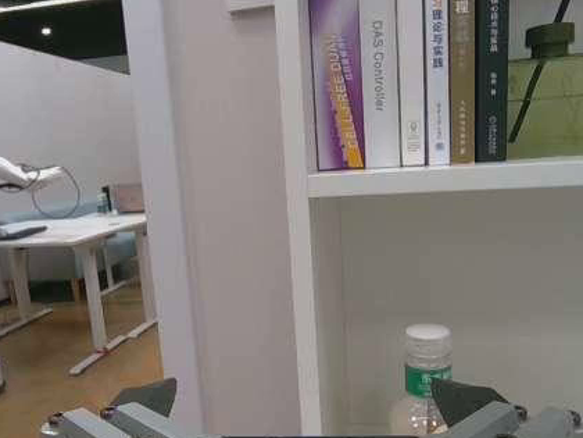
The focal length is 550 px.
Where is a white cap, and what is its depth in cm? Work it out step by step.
Location: (428, 339)
Opposite edges: (406, 340), (450, 340)
Size in the image = 450 − 406 = 44 px
Real size ≈ 3.8 cm
Depth = focal length × real size / size in the image = 550 × 3.8 / 44 = 47.5 cm
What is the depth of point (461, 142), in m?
0.46
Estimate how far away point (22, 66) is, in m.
4.57
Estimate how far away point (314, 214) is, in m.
0.47
